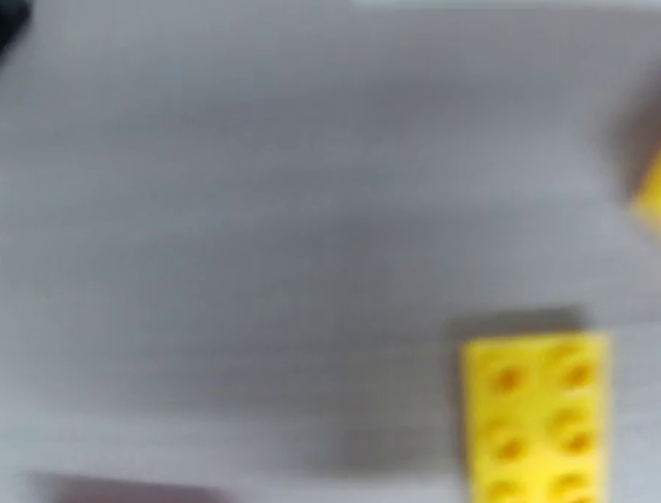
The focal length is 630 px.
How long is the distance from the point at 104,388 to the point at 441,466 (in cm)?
8.9

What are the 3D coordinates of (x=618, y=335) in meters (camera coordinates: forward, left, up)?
(0.136, -0.069, -0.019)

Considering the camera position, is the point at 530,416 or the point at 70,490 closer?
the point at 530,416

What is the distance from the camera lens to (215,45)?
0.147 m

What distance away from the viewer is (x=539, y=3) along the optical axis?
0.454 feet

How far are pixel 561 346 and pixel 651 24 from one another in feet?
0.285

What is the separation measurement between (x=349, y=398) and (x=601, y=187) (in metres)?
0.079

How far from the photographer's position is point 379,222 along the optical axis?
143mm

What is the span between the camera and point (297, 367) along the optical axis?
14.5cm

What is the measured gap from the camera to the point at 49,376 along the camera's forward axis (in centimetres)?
15.2

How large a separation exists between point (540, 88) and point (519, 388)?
7.1cm

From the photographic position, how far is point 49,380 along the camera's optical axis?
0.152 m

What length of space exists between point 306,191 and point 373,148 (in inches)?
0.72

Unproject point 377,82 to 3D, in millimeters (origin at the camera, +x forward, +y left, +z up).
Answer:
(143, -10, 40)

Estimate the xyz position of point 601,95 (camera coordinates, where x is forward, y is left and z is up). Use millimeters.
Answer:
(137, -65, 39)

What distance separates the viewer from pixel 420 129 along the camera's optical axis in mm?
142

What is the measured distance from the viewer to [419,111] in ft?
0.465

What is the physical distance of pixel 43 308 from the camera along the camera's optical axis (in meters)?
0.152
